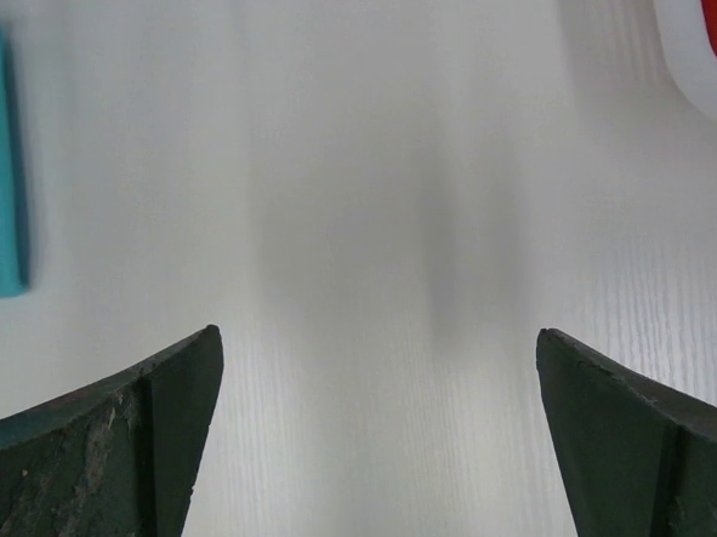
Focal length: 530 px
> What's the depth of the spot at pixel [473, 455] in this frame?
Roughly 28.7 centimeters from the viewpoint.
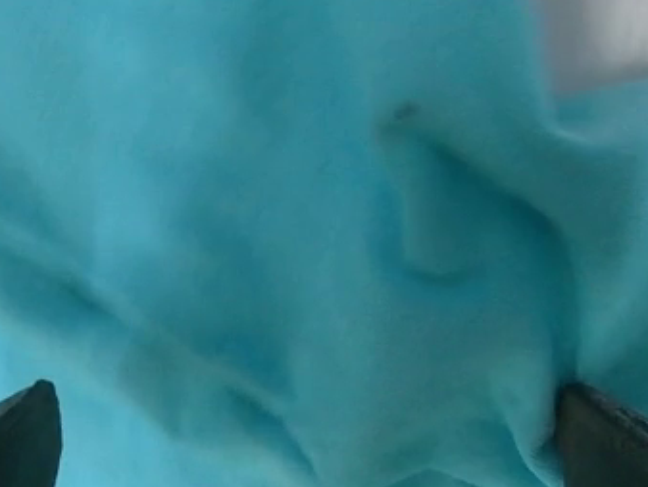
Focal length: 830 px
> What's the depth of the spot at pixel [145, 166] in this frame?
Roughly 15.7 centimeters from the viewpoint.
